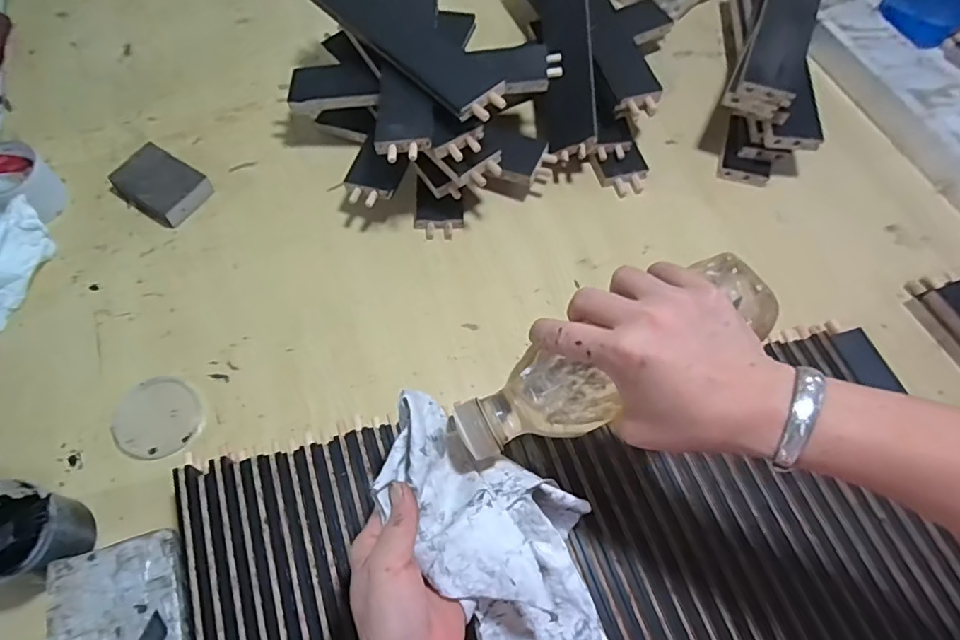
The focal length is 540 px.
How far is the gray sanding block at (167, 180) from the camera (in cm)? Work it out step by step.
Edges: (123, 162), (196, 209)
Physical size ≈ 10.4 cm
Size in the image = √((196 − 123)² + (209 − 162)²) = 87 px
Depth = focal length × physical size / size in the image = 540 × 10.4 / 87 = 64.6 cm
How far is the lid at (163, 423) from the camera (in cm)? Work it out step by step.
Edges: (111, 421), (204, 421)
Physical size ≈ 9.3 cm
Size in the image = 204 − 111 = 93 px
Depth = focal length × physical size / size in the image = 540 × 9.3 / 93 = 54.0 cm
